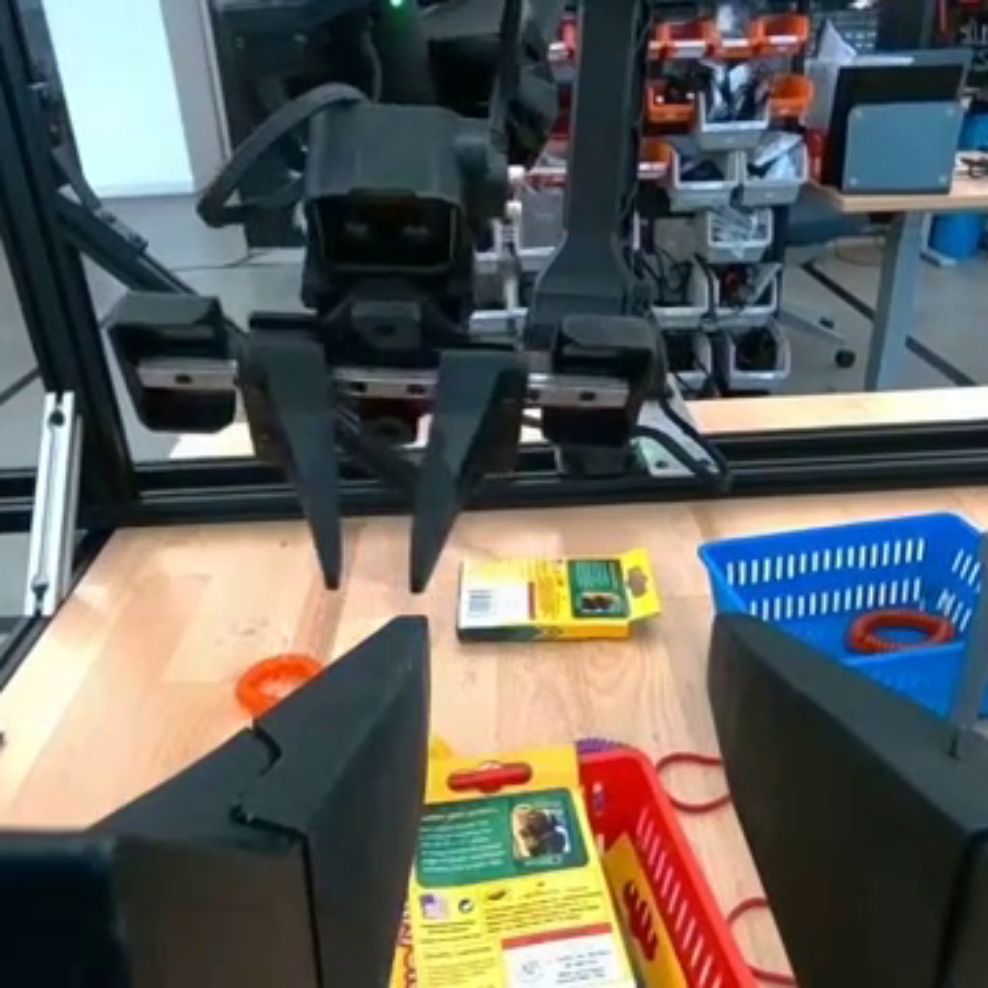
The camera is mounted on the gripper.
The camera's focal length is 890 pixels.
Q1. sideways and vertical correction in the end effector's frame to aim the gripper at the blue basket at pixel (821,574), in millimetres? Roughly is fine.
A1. right: 177 and down: 157

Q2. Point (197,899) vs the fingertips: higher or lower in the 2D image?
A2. lower

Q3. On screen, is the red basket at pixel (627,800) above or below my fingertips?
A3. below

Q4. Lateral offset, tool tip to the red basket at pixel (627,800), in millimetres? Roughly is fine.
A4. right: 45

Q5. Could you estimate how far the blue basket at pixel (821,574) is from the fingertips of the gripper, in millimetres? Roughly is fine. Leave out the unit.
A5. 422

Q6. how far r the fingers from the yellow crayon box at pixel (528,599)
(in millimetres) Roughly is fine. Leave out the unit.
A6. 420

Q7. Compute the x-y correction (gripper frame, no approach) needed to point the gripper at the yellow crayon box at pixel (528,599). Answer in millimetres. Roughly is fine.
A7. right: 16 and down: 186

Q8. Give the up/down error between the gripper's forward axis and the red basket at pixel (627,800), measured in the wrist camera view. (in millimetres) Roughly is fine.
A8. down: 174

